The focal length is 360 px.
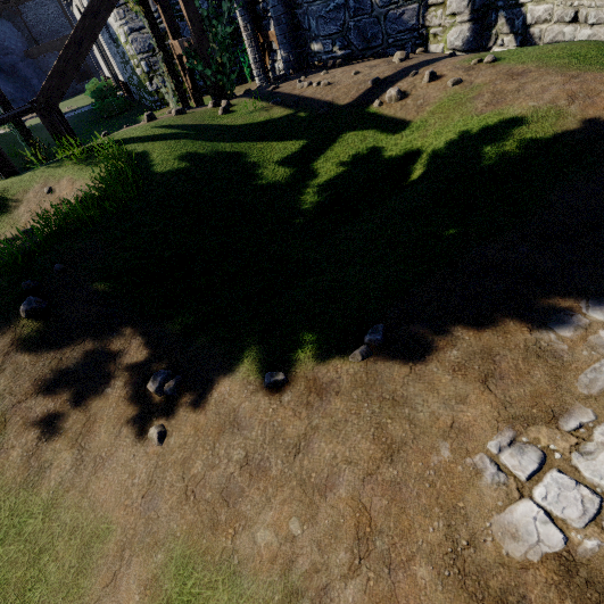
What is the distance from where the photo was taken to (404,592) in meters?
2.05

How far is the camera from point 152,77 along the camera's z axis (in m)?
18.6

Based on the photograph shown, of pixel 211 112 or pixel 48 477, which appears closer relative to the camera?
pixel 48 477

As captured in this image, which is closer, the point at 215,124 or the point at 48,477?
the point at 48,477

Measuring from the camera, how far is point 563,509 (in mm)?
2154

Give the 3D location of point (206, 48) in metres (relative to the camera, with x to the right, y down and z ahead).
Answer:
(-2.67, -6.95, 10.06)

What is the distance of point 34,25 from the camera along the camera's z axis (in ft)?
157

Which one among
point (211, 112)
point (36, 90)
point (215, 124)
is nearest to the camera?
point (215, 124)

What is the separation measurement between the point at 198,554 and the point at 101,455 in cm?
153

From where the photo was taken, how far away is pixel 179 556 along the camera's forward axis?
2.52m

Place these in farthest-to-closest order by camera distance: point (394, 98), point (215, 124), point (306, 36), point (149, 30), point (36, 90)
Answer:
point (36, 90), point (149, 30), point (306, 36), point (215, 124), point (394, 98)

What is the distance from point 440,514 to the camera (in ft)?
7.44

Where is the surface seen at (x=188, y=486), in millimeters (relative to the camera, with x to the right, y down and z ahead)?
(-937, 1509, 2874)

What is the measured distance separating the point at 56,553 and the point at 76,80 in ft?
200

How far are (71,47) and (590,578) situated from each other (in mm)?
13598

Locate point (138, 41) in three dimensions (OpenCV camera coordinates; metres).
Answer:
(-8.06, -12.66, 17.64)

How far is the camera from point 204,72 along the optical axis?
33.8 ft

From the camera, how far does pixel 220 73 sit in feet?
35.7

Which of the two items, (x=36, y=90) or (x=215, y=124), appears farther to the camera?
(x=36, y=90)

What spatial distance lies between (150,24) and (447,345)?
54.4ft

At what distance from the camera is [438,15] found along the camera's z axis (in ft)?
32.4

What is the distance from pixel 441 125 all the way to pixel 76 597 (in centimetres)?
733

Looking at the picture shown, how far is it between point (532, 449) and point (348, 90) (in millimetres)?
7926
